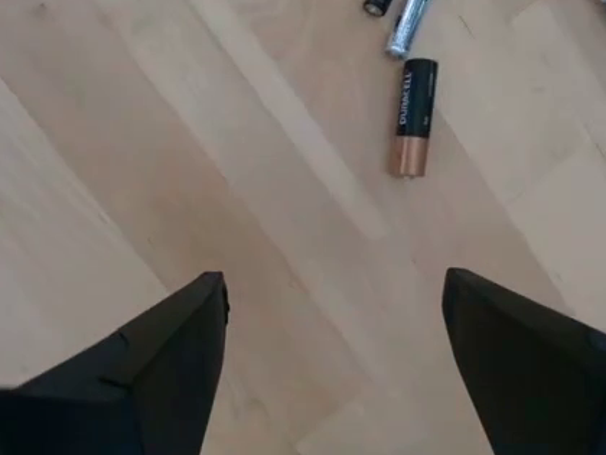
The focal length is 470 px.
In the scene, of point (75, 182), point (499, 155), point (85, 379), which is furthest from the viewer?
point (499, 155)

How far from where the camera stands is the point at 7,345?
0.194m

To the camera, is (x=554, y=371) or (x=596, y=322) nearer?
(x=554, y=371)

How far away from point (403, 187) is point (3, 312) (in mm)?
178

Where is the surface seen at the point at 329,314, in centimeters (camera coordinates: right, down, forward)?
(1.2, 3.8, 21.0)

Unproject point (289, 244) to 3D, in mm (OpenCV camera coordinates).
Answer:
(-6, 7, 205)

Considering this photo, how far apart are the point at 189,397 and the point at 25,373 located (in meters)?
0.156

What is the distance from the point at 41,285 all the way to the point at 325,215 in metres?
0.123

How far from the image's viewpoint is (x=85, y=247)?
0.195 m

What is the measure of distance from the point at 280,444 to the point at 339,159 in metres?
0.130

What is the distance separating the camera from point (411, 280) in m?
0.213

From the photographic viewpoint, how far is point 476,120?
209 millimetres

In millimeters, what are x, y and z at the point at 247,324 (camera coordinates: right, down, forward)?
(-24, 42, 206)

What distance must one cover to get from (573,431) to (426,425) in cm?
16.7

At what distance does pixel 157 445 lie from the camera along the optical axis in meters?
0.067

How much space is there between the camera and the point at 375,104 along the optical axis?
0.667 ft

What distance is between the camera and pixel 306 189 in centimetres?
20.3

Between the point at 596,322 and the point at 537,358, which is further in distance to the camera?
the point at 596,322

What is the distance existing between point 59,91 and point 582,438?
0.202 meters

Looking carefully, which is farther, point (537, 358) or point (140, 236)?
point (140, 236)

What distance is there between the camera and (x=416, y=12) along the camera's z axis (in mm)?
192

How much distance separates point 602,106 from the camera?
215mm

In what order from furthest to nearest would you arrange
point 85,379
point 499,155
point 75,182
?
point 499,155 > point 75,182 > point 85,379
